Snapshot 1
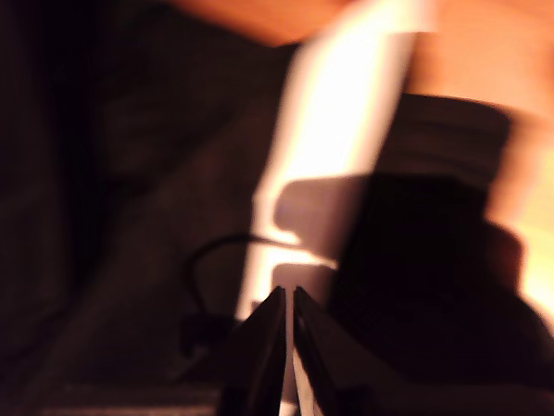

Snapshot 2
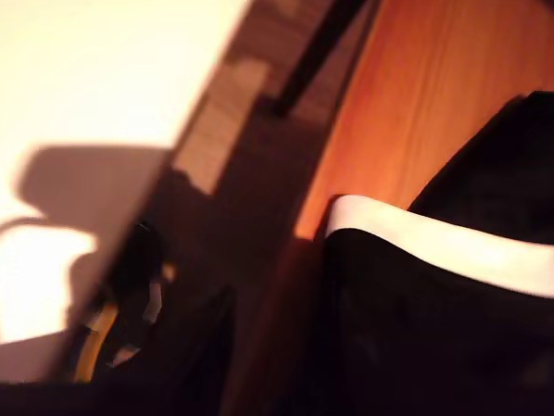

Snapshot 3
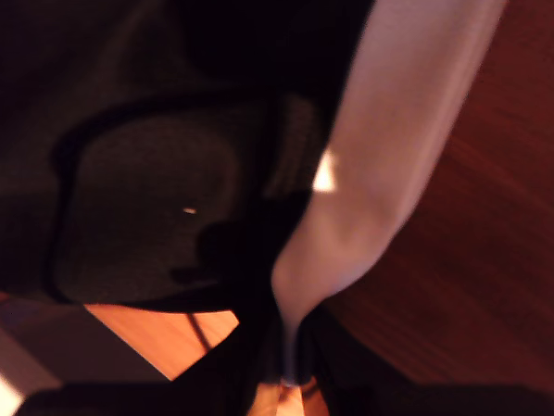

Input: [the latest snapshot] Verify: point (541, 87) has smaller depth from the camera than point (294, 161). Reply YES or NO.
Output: YES.
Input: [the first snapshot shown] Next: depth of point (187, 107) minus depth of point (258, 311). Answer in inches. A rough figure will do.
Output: About 6 inches.
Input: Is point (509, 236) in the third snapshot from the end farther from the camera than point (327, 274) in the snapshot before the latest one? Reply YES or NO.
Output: NO.
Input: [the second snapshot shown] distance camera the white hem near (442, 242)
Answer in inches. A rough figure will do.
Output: About 9 inches.
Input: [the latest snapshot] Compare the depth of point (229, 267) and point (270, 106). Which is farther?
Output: Point (229, 267).
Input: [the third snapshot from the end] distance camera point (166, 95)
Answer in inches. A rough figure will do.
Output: About 11 inches.
